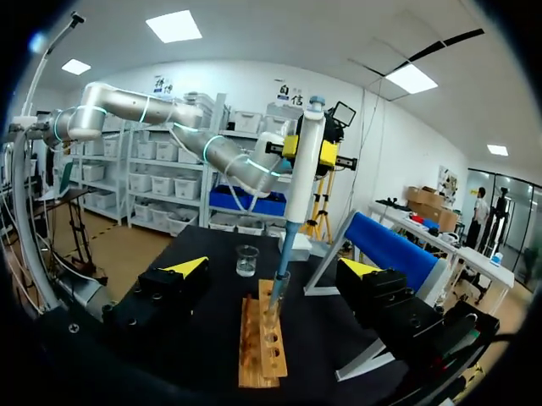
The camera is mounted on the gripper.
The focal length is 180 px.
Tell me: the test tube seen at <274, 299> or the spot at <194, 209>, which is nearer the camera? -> The test tube seen at <274, 299>
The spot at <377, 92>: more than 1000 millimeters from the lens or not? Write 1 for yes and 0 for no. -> 1
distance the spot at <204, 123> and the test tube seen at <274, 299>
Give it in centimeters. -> 213.8 centimeters
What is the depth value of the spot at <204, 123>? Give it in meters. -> 1.901 meters
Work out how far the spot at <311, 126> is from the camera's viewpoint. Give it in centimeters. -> 18.5 centimeters
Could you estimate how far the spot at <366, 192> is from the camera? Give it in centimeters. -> 264.4 centimeters
